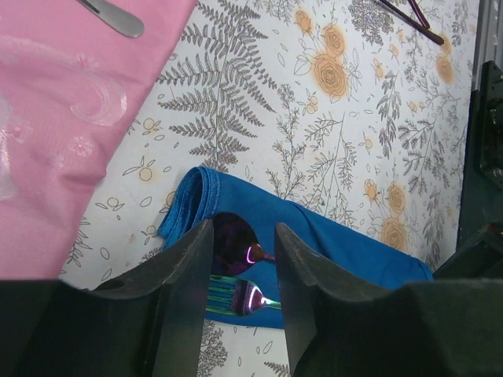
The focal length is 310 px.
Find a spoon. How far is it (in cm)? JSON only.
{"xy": [238, 250], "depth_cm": 19.1}
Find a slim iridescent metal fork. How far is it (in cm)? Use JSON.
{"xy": [233, 296], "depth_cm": 19.8}
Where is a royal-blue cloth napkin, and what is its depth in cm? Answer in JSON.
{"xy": [207, 192], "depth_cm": 18.3}
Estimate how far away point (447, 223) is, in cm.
35.4
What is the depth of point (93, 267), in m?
0.174
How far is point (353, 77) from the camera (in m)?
0.310
